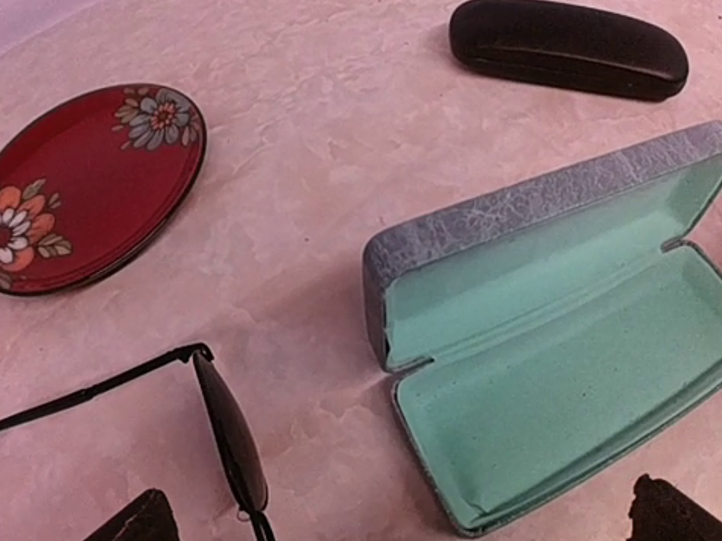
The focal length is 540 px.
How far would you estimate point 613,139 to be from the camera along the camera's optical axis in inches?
11.14

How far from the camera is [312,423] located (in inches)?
8.10

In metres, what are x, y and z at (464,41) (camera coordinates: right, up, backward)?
(0.063, 0.142, -0.308)

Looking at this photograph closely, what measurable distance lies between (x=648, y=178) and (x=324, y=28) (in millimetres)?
283

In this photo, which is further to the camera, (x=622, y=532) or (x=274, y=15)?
(x=274, y=15)

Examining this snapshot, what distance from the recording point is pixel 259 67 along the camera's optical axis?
1.121 feet

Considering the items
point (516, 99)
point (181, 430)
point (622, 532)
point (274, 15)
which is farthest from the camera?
point (274, 15)

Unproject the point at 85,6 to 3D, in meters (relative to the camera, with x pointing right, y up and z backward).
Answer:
(-0.276, 0.256, -0.439)

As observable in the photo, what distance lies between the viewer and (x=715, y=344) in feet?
0.67

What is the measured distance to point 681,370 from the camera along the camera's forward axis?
0.20m

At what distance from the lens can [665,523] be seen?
7.8 centimetres

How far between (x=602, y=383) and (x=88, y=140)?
315 mm

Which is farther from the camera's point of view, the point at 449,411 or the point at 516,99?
the point at 516,99

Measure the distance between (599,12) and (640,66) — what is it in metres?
0.05

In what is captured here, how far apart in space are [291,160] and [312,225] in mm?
49

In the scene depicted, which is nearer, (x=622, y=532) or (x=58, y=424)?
(x=622, y=532)

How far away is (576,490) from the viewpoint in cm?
18.1

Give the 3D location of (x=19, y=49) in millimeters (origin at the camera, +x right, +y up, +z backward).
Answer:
(-329, 205, -409)

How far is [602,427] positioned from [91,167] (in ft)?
0.98

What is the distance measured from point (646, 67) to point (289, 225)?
235 mm

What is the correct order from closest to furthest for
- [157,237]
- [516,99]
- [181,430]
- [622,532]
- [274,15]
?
[622,532], [181,430], [157,237], [516,99], [274,15]

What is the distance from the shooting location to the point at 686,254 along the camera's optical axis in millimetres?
221

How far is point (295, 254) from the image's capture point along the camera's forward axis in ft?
0.83
